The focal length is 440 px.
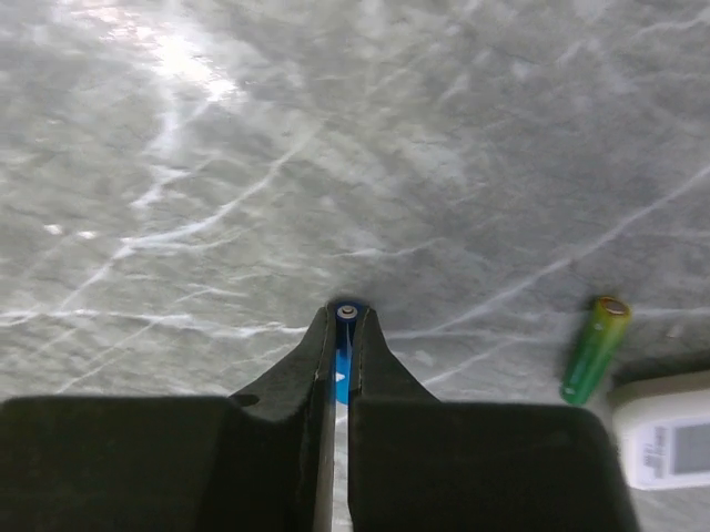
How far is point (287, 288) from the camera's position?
14.6 cm

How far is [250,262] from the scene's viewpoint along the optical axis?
0.463 ft

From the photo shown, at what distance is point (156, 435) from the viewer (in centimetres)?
3.2

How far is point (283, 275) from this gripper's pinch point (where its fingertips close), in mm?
26

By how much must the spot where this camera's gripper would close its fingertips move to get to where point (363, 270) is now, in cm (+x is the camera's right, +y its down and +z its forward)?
(0.5, -1.6, -0.9)

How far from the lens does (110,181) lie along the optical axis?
0.419 feet

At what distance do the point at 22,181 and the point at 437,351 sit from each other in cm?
14.4

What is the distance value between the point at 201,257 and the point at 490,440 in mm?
127

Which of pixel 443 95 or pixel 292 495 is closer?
pixel 292 495

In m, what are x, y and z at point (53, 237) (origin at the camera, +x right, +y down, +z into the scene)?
(-0.101, -0.009, 0.141)

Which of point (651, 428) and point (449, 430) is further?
point (651, 428)

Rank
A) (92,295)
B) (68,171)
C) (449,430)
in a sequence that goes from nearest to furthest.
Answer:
(449,430) → (68,171) → (92,295)

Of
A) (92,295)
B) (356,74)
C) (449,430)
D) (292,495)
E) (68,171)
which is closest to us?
(449,430)

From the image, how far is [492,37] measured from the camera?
0.099 meters

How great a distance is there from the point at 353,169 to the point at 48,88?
0.271ft

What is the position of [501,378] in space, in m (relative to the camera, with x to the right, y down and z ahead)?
(0.052, 0.043, 0.164)

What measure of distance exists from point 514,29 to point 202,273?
11.5 cm

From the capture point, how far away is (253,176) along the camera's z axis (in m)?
0.124

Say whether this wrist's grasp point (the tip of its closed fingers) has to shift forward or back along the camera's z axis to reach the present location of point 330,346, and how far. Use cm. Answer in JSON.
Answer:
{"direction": "back", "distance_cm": 4.2}

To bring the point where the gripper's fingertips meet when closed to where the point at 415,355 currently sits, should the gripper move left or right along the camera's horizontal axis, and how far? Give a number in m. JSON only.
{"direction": "right", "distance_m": 0.024}

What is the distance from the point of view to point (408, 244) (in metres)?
0.133

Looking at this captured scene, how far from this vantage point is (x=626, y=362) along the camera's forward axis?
15.5 cm

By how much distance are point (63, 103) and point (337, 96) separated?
7.4 centimetres

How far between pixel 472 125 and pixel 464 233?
1.26 inches

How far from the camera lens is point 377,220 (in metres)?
0.129

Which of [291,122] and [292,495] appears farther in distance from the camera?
[291,122]

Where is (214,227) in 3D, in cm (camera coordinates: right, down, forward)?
(-4.6, -1.1, 13.5)
